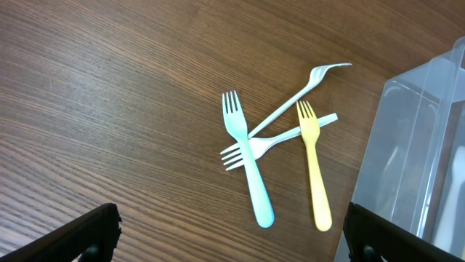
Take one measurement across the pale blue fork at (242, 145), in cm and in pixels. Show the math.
Physical size ≈ 15.8 cm
Opposite edges: (226, 93), (267, 227)
Apparent size = √((267 − 226)² + (227 − 93)²) = 140 px
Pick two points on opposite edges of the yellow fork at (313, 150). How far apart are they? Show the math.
Physical size ≈ 15.7 cm
Opposite edges: (305, 101), (326, 230)
Apparent size = √((326 − 305)² + (230 − 101)²) = 131 px
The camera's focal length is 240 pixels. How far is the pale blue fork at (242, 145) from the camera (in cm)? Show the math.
Depth = focal length × physical size / apparent size = 240 × 15.8 / 140 = 27.1 cm
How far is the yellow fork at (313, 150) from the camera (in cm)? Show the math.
Depth = focal length × physical size / apparent size = 240 × 15.7 / 131 = 28.8 cm
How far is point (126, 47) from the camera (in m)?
0.260
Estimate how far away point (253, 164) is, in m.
0.267
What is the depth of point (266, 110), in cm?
28.8
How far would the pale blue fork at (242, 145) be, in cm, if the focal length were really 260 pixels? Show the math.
Depth = focal length × physical size / apparent size = 260 × 15.8 / 140 = 29.3 cm
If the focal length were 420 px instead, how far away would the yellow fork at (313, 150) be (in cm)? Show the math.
Depth = focal length × physical size / apparent size = 420 × 15.7 / 131 = 50.3 cm
